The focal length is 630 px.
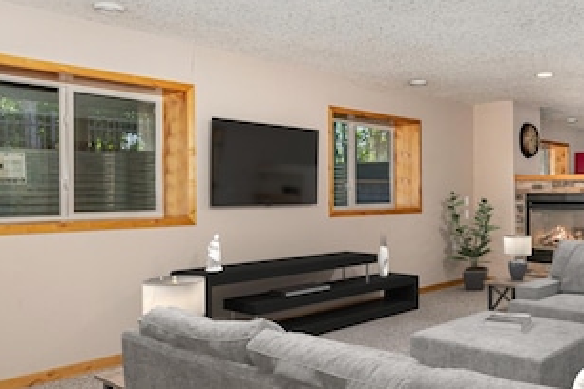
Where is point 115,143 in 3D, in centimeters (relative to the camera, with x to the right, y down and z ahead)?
(-130, -38, 502)

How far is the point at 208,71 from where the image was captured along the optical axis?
5.25m

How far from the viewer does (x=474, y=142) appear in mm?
7988

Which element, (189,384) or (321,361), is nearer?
(321,361)

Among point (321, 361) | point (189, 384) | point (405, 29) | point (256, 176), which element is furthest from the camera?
point (256, 176)

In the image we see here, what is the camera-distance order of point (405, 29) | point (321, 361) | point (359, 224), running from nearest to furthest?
point (321, 361) < point (405, 29) < point (359, 224)

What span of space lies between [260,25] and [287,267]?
1.98 meters

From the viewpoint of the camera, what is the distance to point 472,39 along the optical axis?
15.3 ft

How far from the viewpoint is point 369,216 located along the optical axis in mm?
6676

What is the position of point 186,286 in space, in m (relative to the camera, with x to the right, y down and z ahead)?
(-0.49, 0.45, 3.12)

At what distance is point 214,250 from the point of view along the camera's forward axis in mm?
4861

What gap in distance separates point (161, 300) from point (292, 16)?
7.08 feet

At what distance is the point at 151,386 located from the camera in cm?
237

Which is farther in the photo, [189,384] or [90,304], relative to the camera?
[90,304]

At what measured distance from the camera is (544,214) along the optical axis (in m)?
7.77

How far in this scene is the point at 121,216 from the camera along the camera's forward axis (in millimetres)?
4966

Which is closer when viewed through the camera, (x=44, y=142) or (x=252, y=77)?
(x=44, y=142)

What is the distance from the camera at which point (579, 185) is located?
7.43m

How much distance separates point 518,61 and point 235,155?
2.62 m

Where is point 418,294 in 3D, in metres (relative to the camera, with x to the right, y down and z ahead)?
(1.42, 1.11, 6.79)

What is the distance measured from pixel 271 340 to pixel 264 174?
12.2 feet

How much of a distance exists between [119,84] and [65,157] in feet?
2.17

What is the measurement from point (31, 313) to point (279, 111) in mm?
2601
